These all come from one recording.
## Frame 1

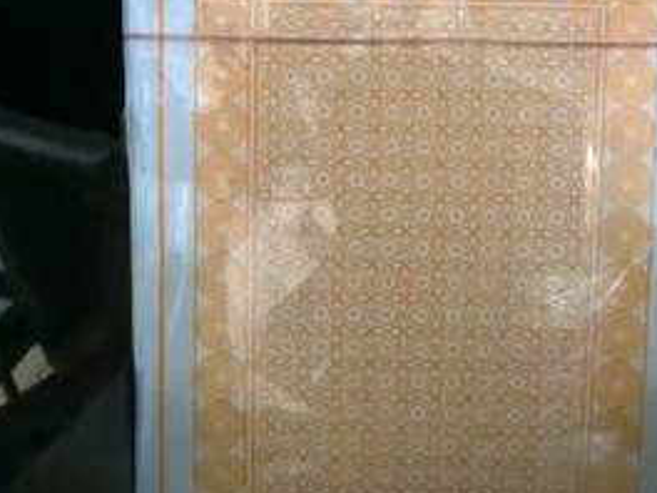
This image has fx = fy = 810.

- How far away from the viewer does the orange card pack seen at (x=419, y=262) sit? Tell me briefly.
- Depth: 0.087m.
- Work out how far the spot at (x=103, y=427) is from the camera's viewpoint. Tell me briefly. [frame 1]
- 0.082m, roughly.
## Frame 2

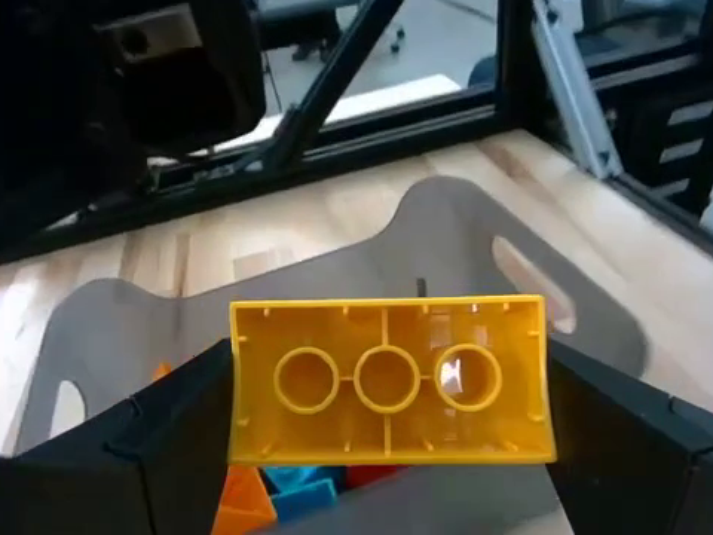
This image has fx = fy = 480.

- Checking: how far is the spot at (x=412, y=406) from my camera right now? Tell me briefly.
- Estimated at 0.093m.
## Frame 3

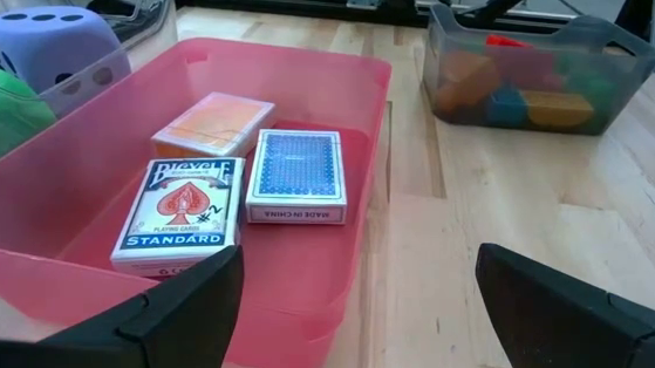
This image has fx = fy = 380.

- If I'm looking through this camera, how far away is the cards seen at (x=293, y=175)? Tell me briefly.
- 0.269m.
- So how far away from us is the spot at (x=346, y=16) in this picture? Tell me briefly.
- 0.633m or so.
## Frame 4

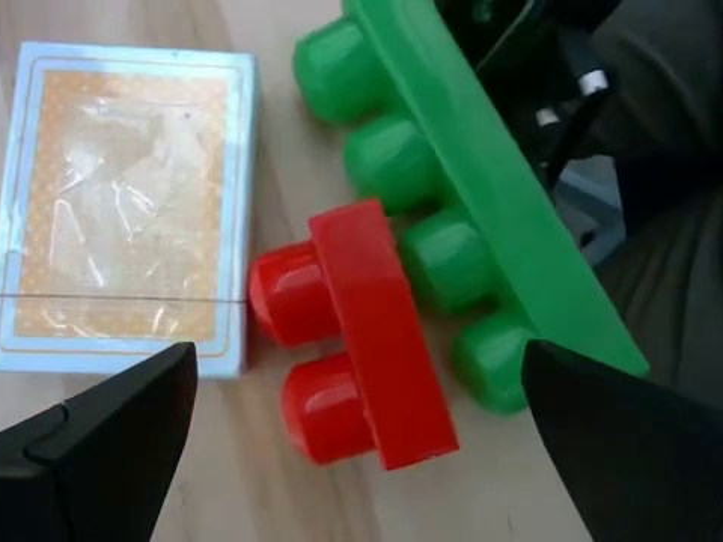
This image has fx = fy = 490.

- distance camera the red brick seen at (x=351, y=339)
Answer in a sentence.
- It's 0.116m away.
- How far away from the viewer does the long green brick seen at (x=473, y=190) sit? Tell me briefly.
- Depth: 0.127m.
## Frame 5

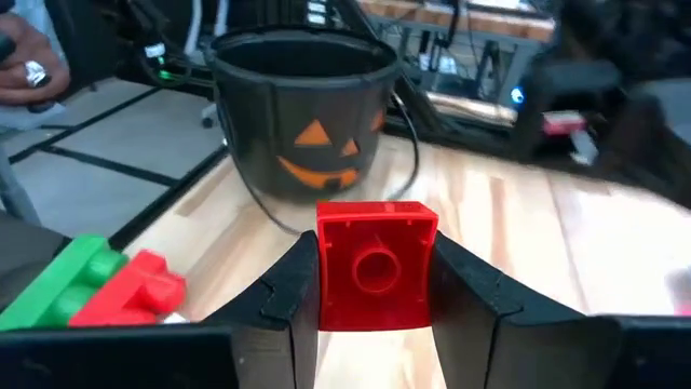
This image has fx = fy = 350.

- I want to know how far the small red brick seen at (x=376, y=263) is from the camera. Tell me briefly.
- About 0.094m from the camera.
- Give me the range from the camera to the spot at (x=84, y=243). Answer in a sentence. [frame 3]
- It's about 0.237m away.
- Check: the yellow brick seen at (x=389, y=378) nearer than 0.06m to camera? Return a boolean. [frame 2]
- False
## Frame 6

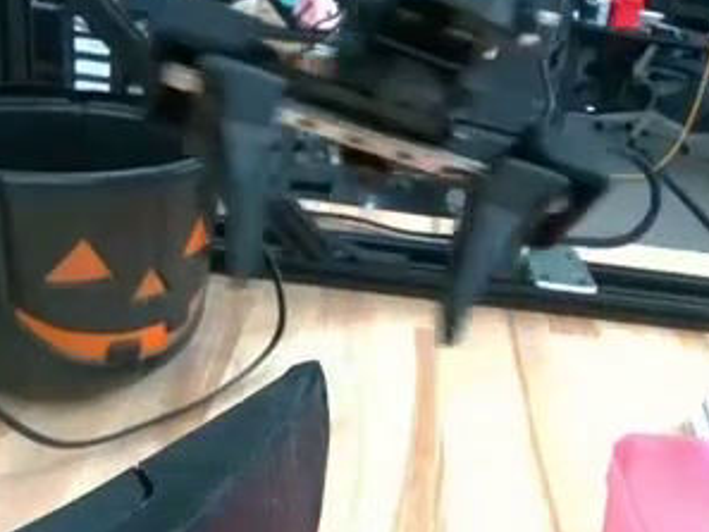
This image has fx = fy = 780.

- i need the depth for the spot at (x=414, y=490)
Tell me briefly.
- Roughly 0.393m from the viewpoint.
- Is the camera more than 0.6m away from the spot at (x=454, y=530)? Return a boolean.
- False
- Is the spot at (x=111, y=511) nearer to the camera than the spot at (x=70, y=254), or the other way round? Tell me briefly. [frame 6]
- Going with the spot at (x=111, y=511).
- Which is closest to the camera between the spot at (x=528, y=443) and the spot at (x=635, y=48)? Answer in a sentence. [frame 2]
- The nearer one is the spot at (x=528, y=443).
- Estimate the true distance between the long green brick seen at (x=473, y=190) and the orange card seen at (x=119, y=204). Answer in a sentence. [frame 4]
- It's about 0.093m.
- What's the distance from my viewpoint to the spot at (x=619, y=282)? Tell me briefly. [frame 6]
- Approximately 0.630m.
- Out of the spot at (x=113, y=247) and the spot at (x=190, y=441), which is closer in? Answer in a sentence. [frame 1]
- I'd say the spot at (x=190, y=441).
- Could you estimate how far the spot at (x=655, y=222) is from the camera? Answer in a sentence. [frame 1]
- I'd say 0.086m.
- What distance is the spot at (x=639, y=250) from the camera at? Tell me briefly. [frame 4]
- Roughly 0.397m from the viewpoint.
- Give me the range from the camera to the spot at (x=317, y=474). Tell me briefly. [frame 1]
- Close to 0.090m.
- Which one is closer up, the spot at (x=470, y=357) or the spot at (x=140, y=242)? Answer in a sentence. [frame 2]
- The spot at (x=470, y=357) is closer.
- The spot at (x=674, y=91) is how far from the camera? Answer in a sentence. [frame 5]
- I'd estimate 0.160m.
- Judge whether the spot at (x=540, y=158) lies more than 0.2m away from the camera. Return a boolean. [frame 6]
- True
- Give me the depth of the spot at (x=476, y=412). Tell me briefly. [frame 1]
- Close to 0.089m.
